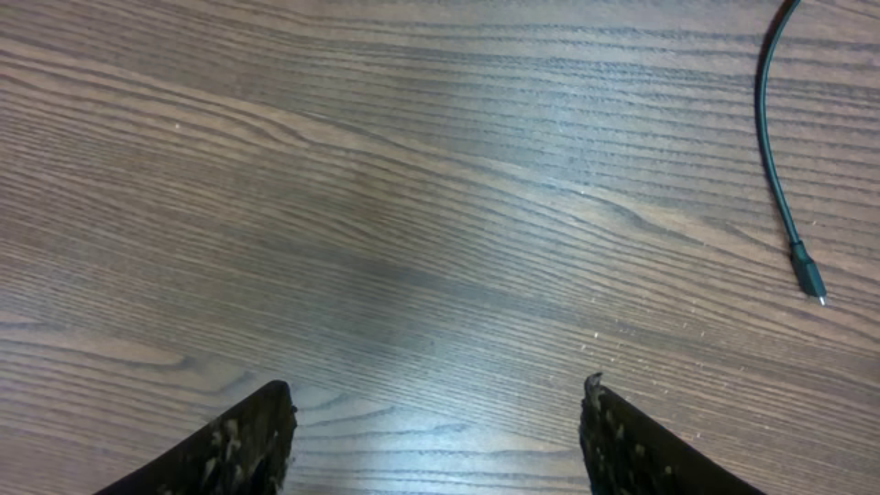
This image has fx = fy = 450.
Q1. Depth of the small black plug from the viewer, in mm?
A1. I'd say 259 mm.

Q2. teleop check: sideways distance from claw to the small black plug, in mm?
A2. 213 mm right, approximately.

